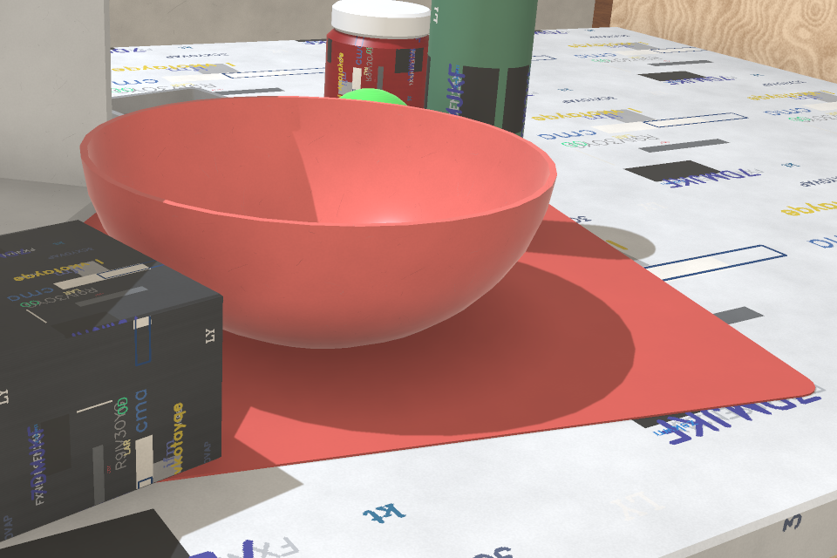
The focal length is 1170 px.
Query: What's the 3D distance the point at 42,372 to the bowl seen at 325,184? Reply in plain English.
Result: The point at 42,372 and the bowl seen at 325,184 sit about 10.5 in from each other.
Query: From where the camera stands, is the bowl seen at 325,184 or the point at 42,372 closer? Reply in plain English.
Result: Comparing the bowl seen at 325,184 with the point at 42,372, the nearer to the camera is the point at 42,372.
Query: Distance of the point at 749,23 from the lens? Reply in plain English.
Result: The camera sees the point at 749,23 at a depth of 47.0 in.
Query: Between the point at 519,81 and the point at 309,322, how far is it? Reply in plain English.
Result: The distance separating the point at 309,322 and the point at 519,81 is roughly 8.3 in.
Query: I need to know which is nearer the camera, the point at 519,81 or the point at 309,322. Reply in plain English.
Result: Between the point at 519,81 and the point at 309,322, the one closer to the camera is the point at 309,322.
Query: Could you figure out which of the point at 90,123 and the point at 436,295 is farther away? Reply in plain English.
Result: Of the two, the point at 90,123 and the point at 436,295, the farther is the point at 90,123.
